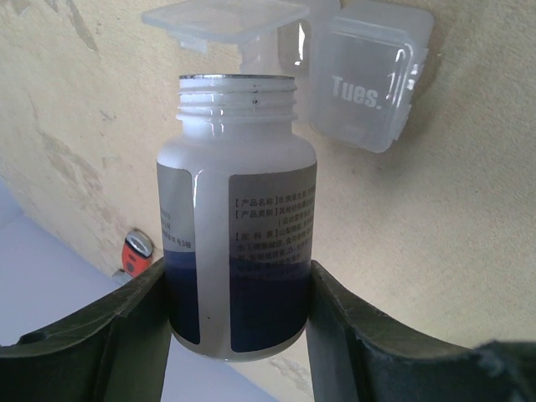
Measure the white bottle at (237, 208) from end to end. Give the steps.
True size ≈ 8.4 cm
Endpoints: (237, 75), (237, 360)
Apparent size = 360 - 75 = 285 px
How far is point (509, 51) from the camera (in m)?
0.100
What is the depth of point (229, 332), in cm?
10.9
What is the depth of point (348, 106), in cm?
11.7
